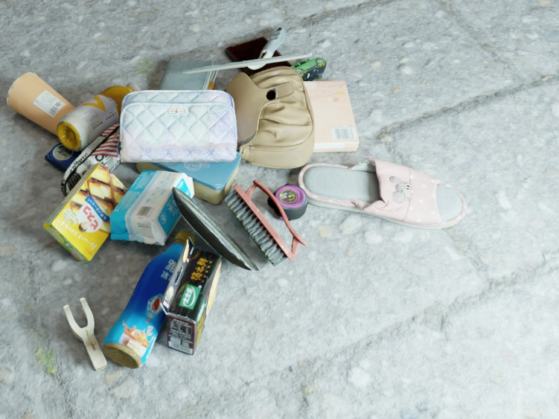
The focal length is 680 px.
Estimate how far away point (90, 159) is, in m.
1.123
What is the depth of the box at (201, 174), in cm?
115.3
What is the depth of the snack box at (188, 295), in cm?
95.7
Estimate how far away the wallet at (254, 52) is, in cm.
134.5
